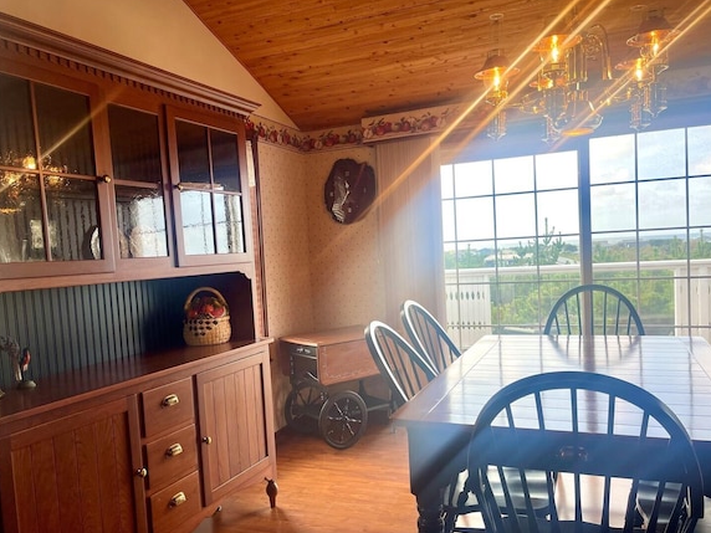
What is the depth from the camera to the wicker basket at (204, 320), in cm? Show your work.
Edge pixels: (207, 286), (207, 346)
Real span across the line of sight ≈ 28.6 cm
Span in the image = 346 - 286 = 60 px
Focal length ≈ 570 px
Distance = focal length · real span / span in the image = 570 · 28.6 / 60 = 271.7 cm
